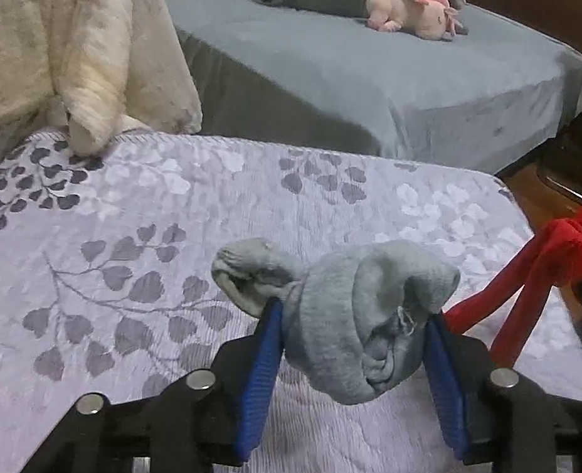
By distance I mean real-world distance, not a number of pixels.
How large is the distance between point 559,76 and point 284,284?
1.553m

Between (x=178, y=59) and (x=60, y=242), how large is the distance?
334 mm

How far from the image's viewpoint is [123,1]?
30.5 cm

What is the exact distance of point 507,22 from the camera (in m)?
1.612

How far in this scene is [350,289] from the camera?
0.100 metres

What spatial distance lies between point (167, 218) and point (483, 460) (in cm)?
28.6

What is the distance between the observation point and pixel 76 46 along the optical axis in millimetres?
319

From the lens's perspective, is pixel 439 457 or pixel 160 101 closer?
pixel 439 457

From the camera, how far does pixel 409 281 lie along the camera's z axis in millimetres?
104

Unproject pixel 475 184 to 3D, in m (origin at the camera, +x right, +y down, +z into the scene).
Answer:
(0.190, -0.052, 0.363)

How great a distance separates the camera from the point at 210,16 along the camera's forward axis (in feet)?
3.287

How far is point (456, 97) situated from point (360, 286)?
75.9cm

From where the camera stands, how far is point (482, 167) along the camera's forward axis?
94.7 centimetres

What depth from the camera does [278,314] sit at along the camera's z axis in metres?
0.109

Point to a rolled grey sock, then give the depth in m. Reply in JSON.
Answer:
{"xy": [351, 319], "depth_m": 0.097}

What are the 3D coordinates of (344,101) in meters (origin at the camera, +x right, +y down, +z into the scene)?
(0.087, -0.226, 0.616)

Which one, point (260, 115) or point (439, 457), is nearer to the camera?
point (439, 457)

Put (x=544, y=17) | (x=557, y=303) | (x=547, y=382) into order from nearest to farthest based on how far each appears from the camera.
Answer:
(x=547, y=382) → (x=557, y=303) → (x=544, y=17)
